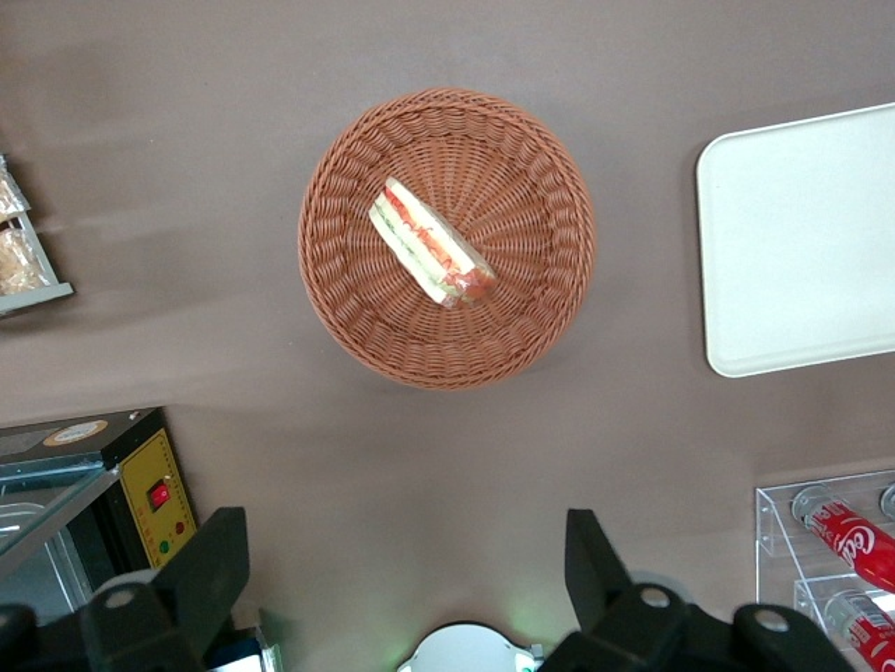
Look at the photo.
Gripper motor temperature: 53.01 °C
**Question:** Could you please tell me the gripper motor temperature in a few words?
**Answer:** 53.01 °C

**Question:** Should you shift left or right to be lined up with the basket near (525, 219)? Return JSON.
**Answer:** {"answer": "right"}

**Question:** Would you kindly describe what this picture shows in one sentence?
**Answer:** A wrapped sandwich lies in a round brown wicker basket on a grey-brown surface, with a white tray, red-labelled bottles in a clear rack, a black and yellow appliance and part of a rack of wrapped items around it, and dark gripper fingers at the bottom.

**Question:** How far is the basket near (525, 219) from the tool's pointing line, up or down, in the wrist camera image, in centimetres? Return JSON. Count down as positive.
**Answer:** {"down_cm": -11.3}

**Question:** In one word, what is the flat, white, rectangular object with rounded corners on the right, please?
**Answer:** Tray

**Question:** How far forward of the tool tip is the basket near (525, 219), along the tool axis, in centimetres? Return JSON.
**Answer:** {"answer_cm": 42.5}

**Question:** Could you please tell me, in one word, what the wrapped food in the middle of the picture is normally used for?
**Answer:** Eating

